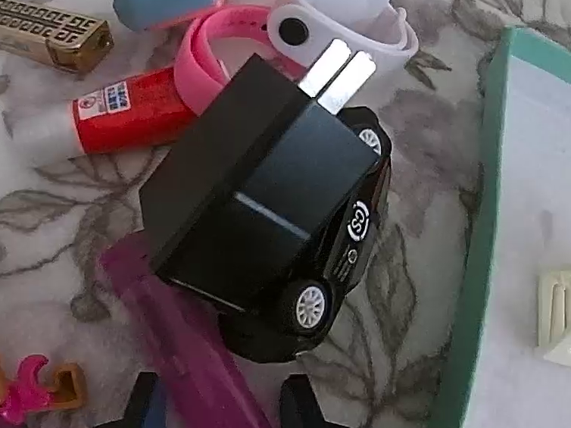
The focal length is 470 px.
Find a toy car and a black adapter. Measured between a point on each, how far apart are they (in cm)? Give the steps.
Toy car: pixel (294, 312), depth ~ 10.6 cm
Black adapter: pixel (261, 210), depth ~ 9.8 cm
Offset in the image plane ~ 2.4 cm
Depth offset = 10.6 - 9.8 = 0.8 cm
Total distance = sqrt(offset in the image plane**2 + depth offset**2) = sqrt(2.4**2 + 0.8**2) = 2.5 cm
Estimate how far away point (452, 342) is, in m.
0.12
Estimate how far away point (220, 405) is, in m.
0.12
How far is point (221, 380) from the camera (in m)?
0.12
